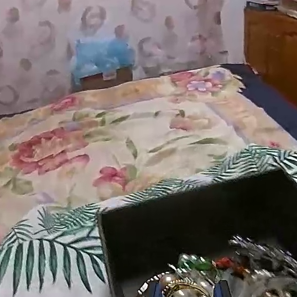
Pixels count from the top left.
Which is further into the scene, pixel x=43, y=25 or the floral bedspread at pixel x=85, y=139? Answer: Looks like pixel x=43, y=25.
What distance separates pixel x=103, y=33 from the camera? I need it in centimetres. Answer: I'd say 188.5 centimetres.
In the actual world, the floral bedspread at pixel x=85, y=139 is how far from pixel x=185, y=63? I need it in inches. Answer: About 49.5 inches, straight-line.
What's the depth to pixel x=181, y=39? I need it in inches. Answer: I'd estimate 78.0 inches.
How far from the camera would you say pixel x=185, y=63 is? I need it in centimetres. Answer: Estimated at 205.7 centimetres.
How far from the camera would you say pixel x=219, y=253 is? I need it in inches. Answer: Looks like 8.4 inches.
